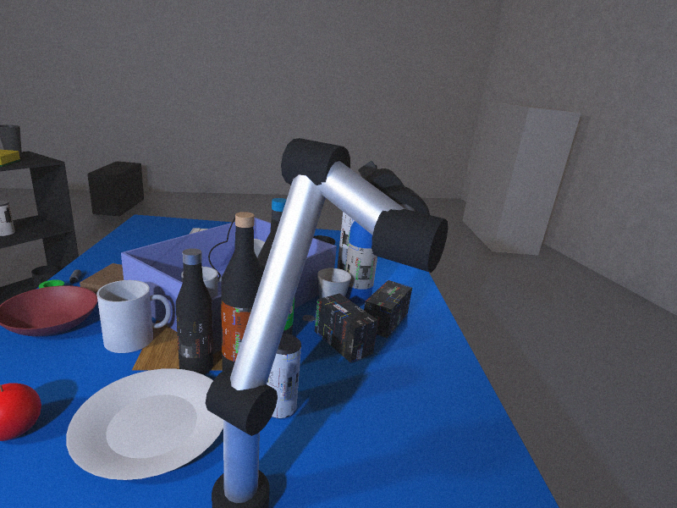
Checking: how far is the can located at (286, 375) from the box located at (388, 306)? Around 33.9 cm.
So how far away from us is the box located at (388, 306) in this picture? Around 92.7 cm.
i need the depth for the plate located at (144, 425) Around 64.9 cm.
